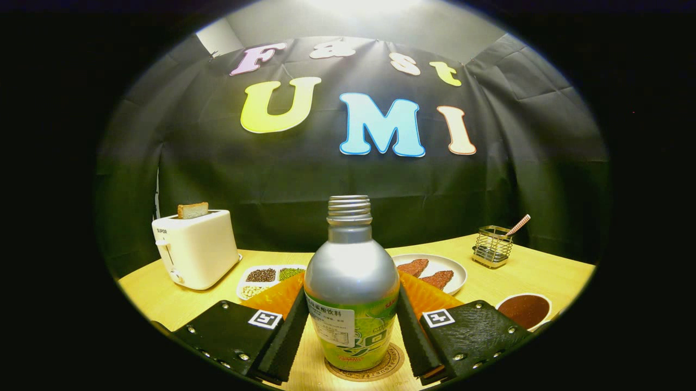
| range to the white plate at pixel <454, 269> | 12 inches |
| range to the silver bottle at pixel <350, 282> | 3 inches |
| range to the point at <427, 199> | 25 inches |
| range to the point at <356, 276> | 4 inches |
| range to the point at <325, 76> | 22 inches |
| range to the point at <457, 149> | 26 inches |
